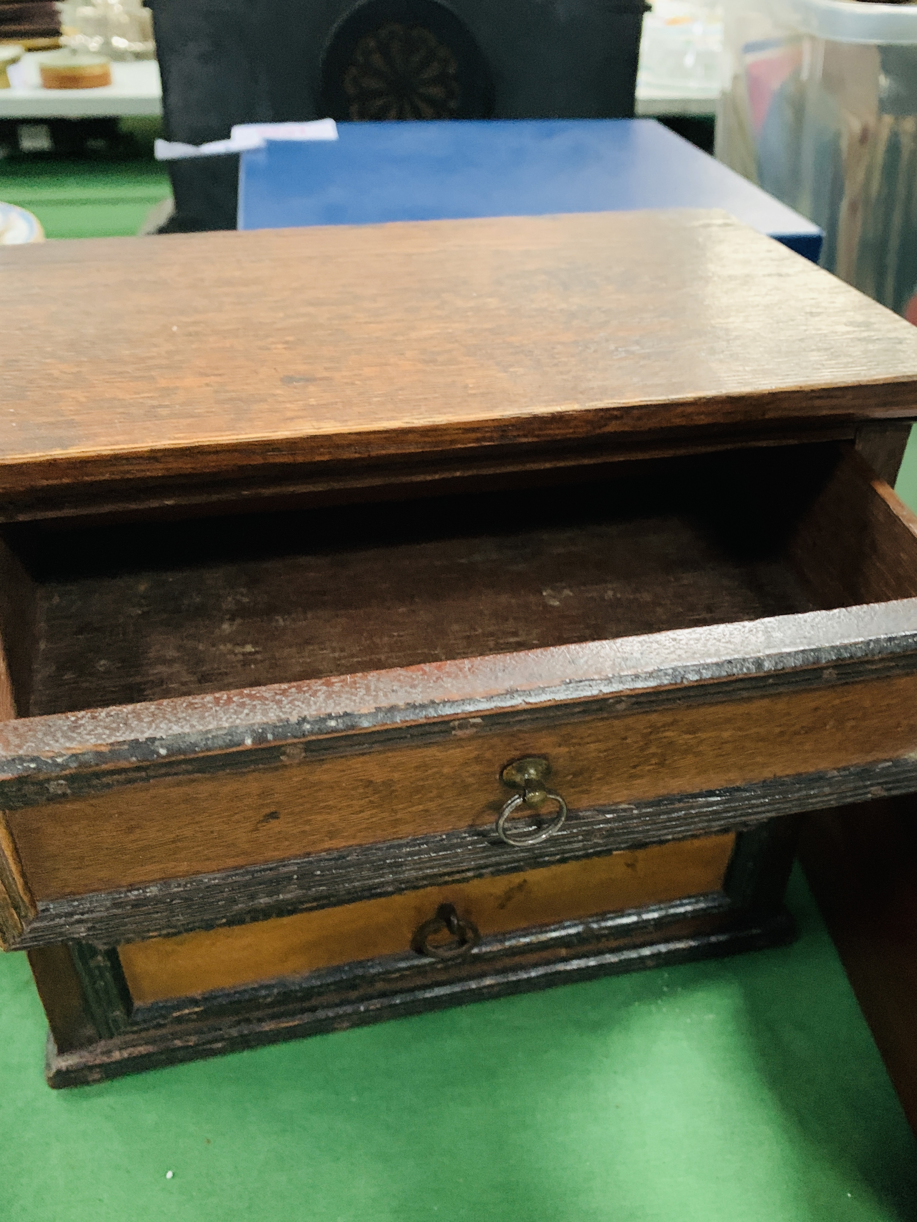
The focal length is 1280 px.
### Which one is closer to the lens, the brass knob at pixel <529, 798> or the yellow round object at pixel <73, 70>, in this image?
the brass knob

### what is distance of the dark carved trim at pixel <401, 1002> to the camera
around 64.5 cm

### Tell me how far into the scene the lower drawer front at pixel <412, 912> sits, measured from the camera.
around 61.3 cm

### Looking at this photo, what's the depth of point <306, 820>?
around 47.4 cm

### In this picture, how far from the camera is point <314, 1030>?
around 64.2 cm

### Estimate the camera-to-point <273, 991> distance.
around 62.3 cm

